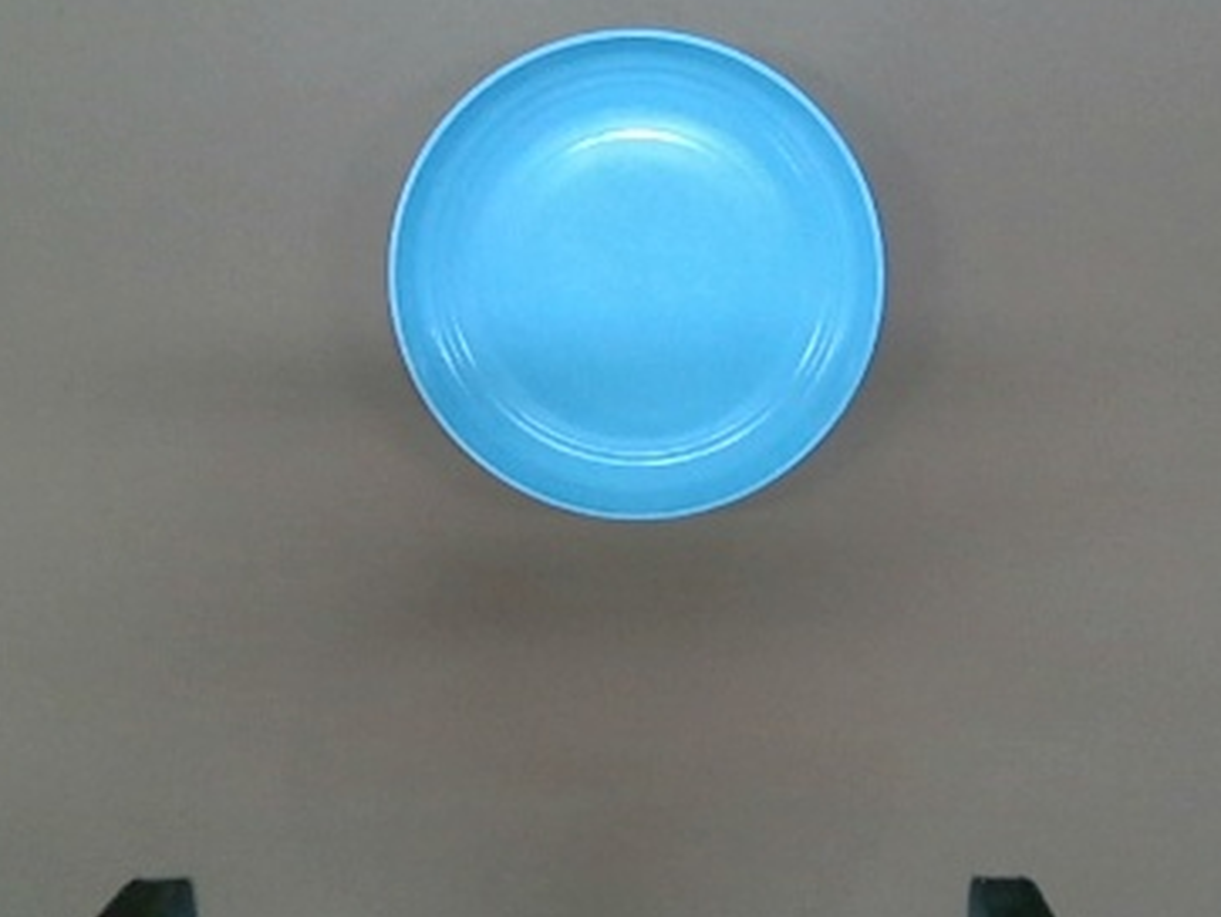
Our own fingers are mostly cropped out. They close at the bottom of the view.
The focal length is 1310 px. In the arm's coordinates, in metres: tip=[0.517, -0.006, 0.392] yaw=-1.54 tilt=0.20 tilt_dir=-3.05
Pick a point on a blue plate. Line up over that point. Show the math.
Blue plate: at (639, 244)
Going straight down, the gripper lands at: (630, 291)
Error right in the image: about 0.005 m
Error up in the image: about 0.020 m
Image right, in the arm's axes = (cos(yaw), sin(yaw)) = (cos(-1.54), sin(-1.54)) = (0.031, -1.000)
Image up, in the arm's axes = (-sin(yaw), cos(yaw)) = (1.000, 0.031)
Move = error right * image right + error up * image up = 0.005 * (0.031, -1.000) + 0.020 * (1.000, 0.031) = (0.020, -0.004) m
Goal = tip + move = (0.517, -0.006) + (0.020, -0.004) = (0.537, -0.010) m
Distance to move = sqrt(0.020^2 + (-0.004)^2) = 0.02040 m
Lined up before the move (within 0.02 m)? 0.02040 >= 0.02, so no
